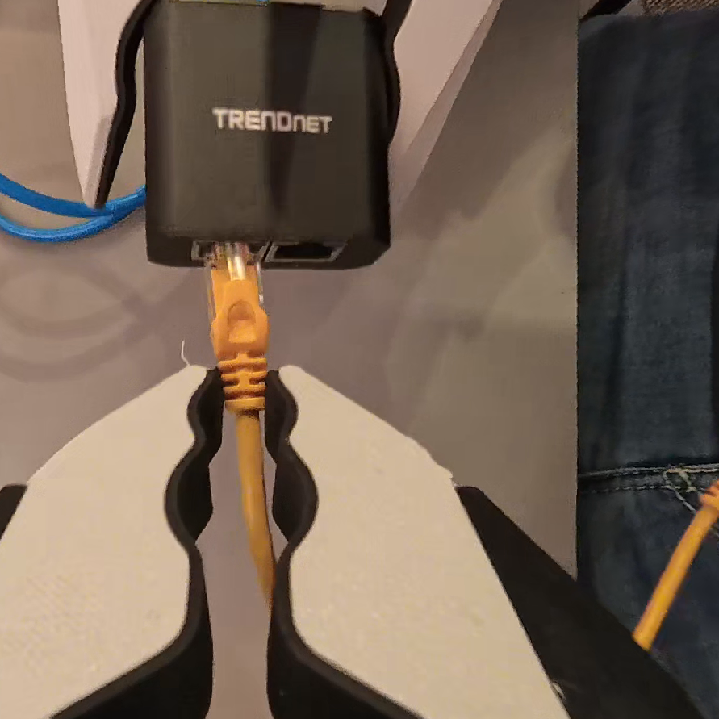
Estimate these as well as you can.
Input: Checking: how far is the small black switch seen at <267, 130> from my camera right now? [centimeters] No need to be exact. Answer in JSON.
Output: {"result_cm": 14}
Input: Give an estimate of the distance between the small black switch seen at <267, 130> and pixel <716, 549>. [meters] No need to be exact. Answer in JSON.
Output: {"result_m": 0.29}
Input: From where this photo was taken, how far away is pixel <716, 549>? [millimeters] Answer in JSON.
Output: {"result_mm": 325}
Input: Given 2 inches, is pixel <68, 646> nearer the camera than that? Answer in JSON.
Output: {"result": false}
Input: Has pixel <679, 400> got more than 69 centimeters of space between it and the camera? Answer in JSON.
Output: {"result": false}
